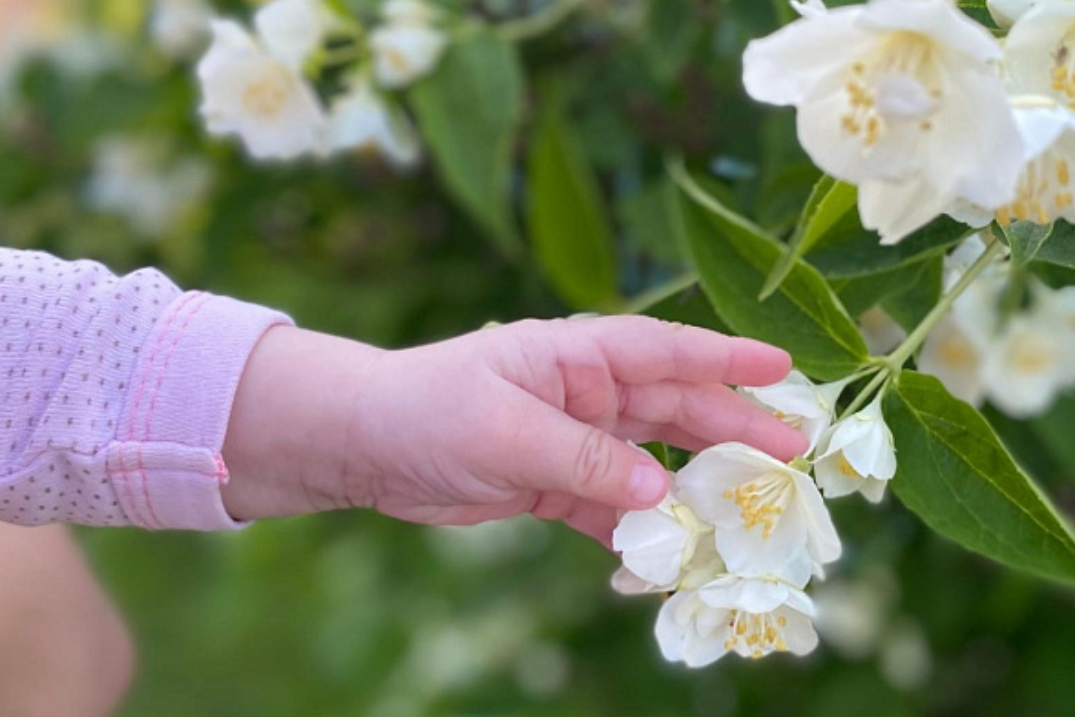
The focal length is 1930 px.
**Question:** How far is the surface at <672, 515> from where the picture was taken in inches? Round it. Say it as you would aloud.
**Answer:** sixteen inches

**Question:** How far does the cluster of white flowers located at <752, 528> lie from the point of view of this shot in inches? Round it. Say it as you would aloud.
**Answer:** sixteen inches

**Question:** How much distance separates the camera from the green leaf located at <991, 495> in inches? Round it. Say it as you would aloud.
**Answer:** sixteen inches

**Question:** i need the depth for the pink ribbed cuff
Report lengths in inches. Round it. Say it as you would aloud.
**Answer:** seventeen inches

